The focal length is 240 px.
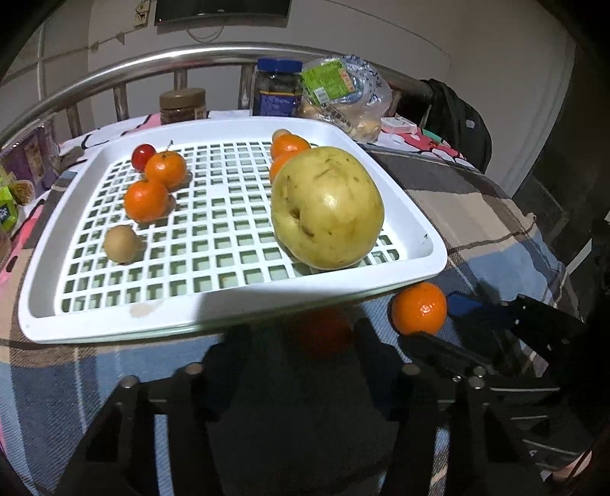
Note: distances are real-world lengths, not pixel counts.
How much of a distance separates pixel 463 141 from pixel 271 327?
0.798 m

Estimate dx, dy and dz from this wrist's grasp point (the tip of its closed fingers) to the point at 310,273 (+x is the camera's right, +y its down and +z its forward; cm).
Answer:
(0.6, -2.8, 2.0)

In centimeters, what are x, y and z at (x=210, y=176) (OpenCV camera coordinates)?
(-8.6, -8.1, 19.9)

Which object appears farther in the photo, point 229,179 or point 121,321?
point 229,179

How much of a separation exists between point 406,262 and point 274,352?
0.096 metres

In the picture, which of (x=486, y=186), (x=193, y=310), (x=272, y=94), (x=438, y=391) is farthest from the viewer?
(x=486, y=186)

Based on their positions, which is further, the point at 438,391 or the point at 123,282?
the point at 123,282

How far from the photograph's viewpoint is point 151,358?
4.21 inches

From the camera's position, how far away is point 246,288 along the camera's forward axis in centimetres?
10.5

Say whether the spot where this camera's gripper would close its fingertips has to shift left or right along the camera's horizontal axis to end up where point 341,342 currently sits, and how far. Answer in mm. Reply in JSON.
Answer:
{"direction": "right", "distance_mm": 22}

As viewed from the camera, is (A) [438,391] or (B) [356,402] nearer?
(A) [438,391]

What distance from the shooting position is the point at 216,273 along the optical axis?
0.137m

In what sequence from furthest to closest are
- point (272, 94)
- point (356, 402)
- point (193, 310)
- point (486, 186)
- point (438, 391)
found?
point (486, 186) > point (272, 94) > point (356, 402) > point (193, 310) > point (438, 391)

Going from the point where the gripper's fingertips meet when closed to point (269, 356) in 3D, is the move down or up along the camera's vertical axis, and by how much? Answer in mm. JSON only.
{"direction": "down", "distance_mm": 18}

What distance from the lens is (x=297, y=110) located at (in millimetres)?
289

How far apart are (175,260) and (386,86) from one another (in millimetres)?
418

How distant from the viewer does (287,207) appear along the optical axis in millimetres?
123

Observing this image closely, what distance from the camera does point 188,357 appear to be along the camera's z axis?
0.113 meters

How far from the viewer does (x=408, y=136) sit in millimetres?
453

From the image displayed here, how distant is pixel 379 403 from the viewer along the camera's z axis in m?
0.069

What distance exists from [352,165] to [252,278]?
8.8cm

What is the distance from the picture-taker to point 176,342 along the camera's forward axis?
117 millimetres

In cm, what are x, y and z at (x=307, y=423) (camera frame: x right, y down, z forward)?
(0.3, 8.5, 10.3)

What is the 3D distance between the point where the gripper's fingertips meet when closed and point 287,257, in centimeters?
4.6

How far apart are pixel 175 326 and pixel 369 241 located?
0.104 meters

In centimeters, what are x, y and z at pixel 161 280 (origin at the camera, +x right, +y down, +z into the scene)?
(-8.6, 1.1, 12.6)

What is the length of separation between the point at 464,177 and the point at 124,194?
55.4 cm
